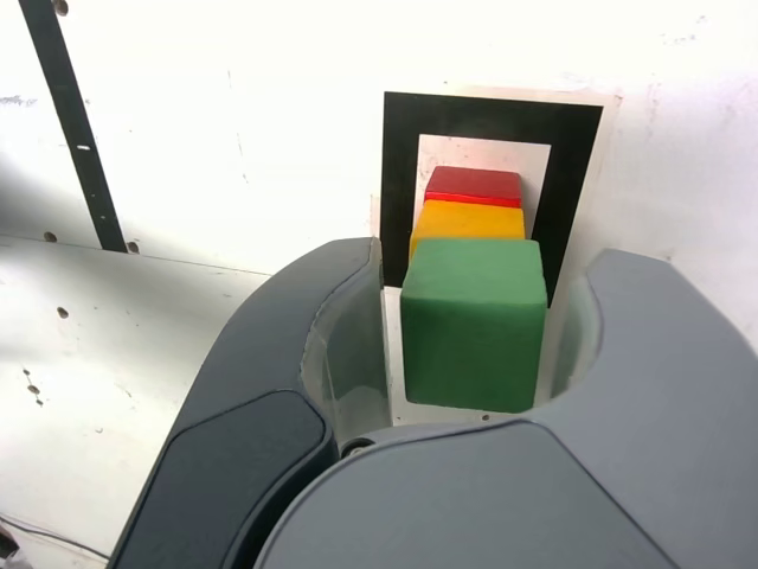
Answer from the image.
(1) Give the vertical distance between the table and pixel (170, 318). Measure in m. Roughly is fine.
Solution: 0.00 metres
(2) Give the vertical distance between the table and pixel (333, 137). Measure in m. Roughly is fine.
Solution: 0.00 metres
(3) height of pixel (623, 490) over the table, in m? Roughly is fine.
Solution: 0.19 metres
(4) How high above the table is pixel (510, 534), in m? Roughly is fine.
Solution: 0.20 metres
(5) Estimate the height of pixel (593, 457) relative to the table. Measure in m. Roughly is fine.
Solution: 0.19 metres
